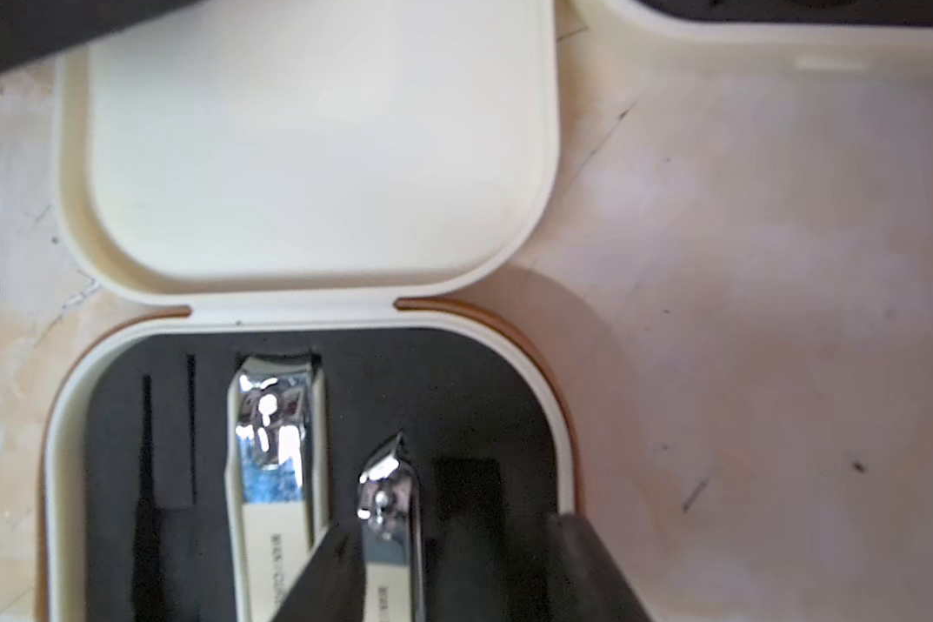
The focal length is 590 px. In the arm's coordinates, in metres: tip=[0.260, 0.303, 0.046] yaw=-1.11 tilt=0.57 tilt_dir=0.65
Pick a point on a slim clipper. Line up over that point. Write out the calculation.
Slim clipper: pixel (390, 584)
Where the gripper would land: (461, 519)
Gap right in the image ≈ -0.015 m
Gap up in the image ≈ -0.012 m
Image right, in the arm's axes = (cos(yaw), sin(yaw)) = (cos(-1.11), sin(-1.11)) = (0.445, -0.896)
Image up, in the arm's axes = (-sin(yaw), cos(yaw)) = (0.896, 0.445)
Move = gap right · image right + gap up · image up = -0.015 · (0.445, -0.896) + (-0.012) · (0.896, 0.445) = (-0.017, 0.008) m
Goal = tip + move = (0.260, 0.303) + (-0.017, 0.008) = (0.243, 0.311) m
Distance to move = √((-0.017)² + 0.008²) = 0.019 m
Lined up to begin with (within 0.02 m)? 0.019 < 0.02, so yes
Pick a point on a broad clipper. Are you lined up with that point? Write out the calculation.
Broad clipper: pixel (272, 448)
Where the gripper would land: (461, 519)
Gap right in the image ≈ -0.039 m
Gap up in the image ≈ 0.013 m
Image right, in the arm's axes = (cos(yaw), sin(yaw)) = (cos(-1.11), sin(-1.11)) = (0.445, -0.896)
Image up, in the arm's axes = (-sin(yaw), cos(yaw)) = (0.896, 0.445)
Move = gap right · image right + gap up · image up = -0.039 · (0.445, -0.896) + 0.013 · (0.896, 0.445) = (-0.006, 0.041) m
Goal = tip + move = (0.260, 0.303) + (-0.006, 0.041) = (0.254, 0.344) m
Distance to move = √((-0.006)² + 0.041²) = 0.041 m
Lined up (within 0.02 m)? 0.041 ≥ 0.02, so no
